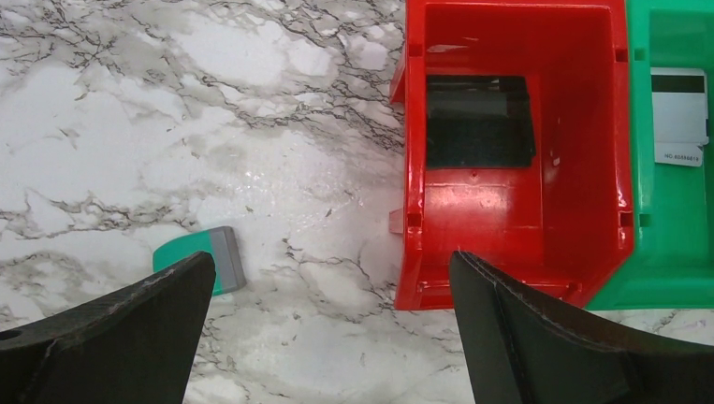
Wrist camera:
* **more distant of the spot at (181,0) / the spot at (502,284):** spot at (181,0)
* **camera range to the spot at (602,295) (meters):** 0.241
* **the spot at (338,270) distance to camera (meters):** 0.281
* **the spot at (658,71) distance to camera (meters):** 0.292
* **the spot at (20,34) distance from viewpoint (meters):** 0.285
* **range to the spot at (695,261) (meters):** 0.287
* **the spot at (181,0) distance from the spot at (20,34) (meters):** 0.115
